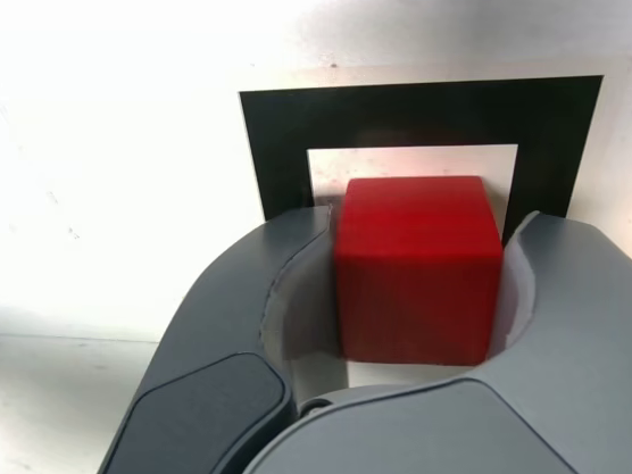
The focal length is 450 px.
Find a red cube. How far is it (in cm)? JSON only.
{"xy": [418, 251], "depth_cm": 10.4}
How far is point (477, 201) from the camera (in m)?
0.118
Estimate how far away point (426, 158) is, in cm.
13.2
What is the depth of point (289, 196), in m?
0.145
